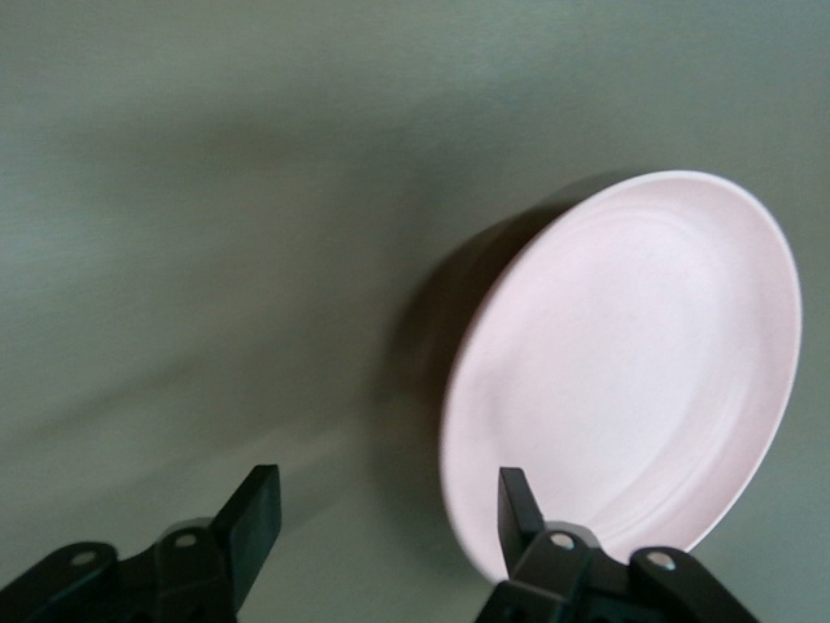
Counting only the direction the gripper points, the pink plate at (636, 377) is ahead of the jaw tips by 0.082 m.
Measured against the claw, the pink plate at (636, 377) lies right.
